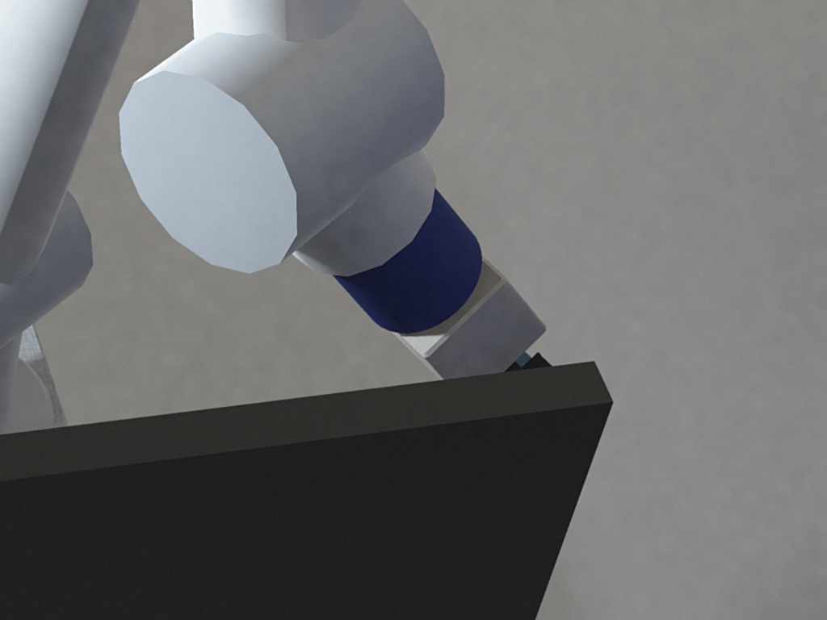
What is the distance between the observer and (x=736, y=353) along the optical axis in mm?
3191

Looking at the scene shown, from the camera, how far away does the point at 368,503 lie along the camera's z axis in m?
1.22

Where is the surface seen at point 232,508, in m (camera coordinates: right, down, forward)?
(-0.064, 0.070, 1.200)

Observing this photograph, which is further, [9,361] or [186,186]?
[9,361]

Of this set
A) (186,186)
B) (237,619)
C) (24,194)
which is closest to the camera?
(237,619)

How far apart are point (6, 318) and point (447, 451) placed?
1.907 ft

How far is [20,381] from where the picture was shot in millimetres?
1886

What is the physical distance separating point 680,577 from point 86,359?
1.845 ft

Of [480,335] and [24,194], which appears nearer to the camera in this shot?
[480,335]

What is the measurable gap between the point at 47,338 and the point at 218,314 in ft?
0.54

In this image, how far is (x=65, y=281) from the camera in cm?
178.3

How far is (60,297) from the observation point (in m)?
1.79

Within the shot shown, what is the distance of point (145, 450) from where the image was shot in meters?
1.17

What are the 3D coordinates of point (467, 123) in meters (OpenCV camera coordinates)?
(0.053, -0.184, 3.334)

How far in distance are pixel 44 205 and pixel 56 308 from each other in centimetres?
137.2

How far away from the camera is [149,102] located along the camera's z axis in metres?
1.35

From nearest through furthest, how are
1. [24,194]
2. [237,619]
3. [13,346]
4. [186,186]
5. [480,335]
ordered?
[237,619] → [186,186] → [480,335] → [24,194] → [13,346]

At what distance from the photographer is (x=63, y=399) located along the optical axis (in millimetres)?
2991

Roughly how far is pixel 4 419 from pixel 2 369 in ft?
0.18

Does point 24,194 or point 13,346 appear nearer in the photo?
point 24,194

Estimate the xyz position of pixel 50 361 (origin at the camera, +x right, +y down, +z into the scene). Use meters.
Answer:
(-0.323, 0.046, 3.018)

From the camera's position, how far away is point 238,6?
4.423 feet

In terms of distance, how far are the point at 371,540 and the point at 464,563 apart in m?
0.05
